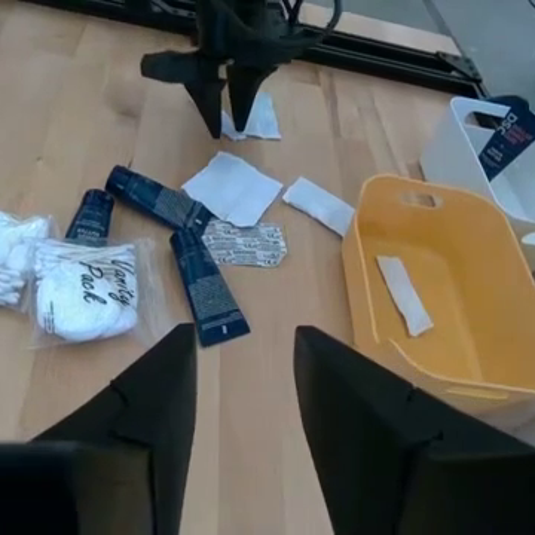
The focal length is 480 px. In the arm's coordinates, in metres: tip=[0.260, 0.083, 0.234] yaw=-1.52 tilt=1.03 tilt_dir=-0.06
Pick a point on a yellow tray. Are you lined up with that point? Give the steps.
Yellow tray: at (486, 361)
Where the gripper would land if lowered straight down: (152, 533)
Gap right in the image ~ 0.286 m
Gap up in the image ~ 0.141 m
Image right, in the arm's axes = (cos(yaw), sin(yaw)) = (cos(-1.52), sin(-1.52)) = (0.051, -0.999)
Image up, in the arm's axes = (-sin(yaw), cos(yaw)) = (0.999, 0.051)
Move = gap right * image right + gap up * image up = 0.286 * (0.051, -0.999) + 0.141 * (0.999, 0.051) = (0.155, -0.279) m
New position = tip + move = (0.260, 0.083) + (0.155, -0.279) = (0.415, -0.196) m
Length of the move = sqrt(0.155**2 + (-0.279)**2) = 0.319 m
Lined up (within 0.02 m)? 0.319 >= 0.02, so no
